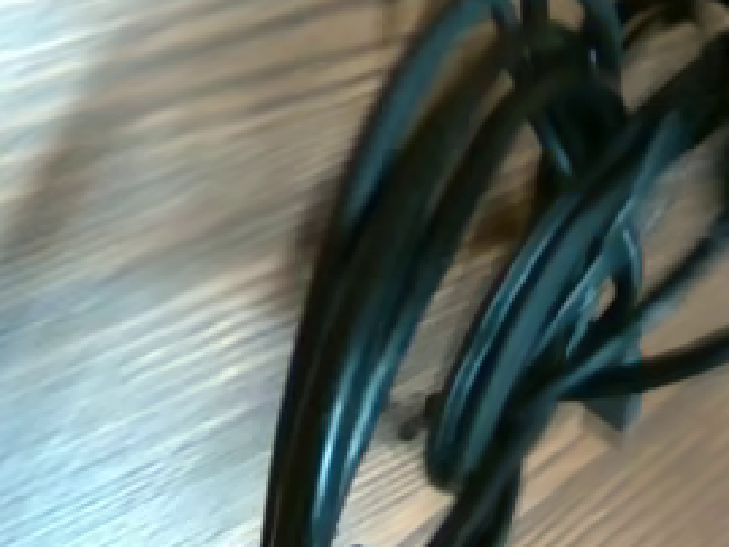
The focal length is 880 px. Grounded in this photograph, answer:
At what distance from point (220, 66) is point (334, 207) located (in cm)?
4.0

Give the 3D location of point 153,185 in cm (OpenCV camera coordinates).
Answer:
(-4.1, -1.7, 16.7)

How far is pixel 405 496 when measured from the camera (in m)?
0.225

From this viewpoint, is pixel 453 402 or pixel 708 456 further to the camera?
pixel 708 456

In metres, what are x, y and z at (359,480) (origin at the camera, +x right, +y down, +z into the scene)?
(-0.002, 0.050, 0.214)

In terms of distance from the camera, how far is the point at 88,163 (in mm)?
159

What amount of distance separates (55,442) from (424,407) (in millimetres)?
91

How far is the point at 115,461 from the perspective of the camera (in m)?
0.179

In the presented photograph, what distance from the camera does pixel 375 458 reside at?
21.5 cm

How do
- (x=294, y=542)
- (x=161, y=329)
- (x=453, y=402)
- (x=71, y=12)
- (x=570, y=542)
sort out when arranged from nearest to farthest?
(x=294, y=542)
(x=71, y=12)
(x=161, y=329)
(x=453, y=402)
(x=570, y=542)

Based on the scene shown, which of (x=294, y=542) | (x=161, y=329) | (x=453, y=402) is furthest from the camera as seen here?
(x=453, y=402)

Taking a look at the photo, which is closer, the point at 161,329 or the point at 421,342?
the point at 161,329

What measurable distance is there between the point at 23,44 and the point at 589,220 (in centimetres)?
11.8

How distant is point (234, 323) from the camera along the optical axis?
0.185m

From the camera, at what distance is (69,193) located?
0.159m

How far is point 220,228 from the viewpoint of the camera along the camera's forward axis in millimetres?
177

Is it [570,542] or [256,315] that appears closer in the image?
[256,315]

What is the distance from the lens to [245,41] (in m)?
0.169

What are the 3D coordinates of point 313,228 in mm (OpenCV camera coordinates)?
(-11, -9, 189)

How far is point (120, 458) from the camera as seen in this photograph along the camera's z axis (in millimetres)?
179

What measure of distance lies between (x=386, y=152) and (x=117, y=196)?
0.059 metres

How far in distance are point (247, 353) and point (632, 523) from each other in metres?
0.156
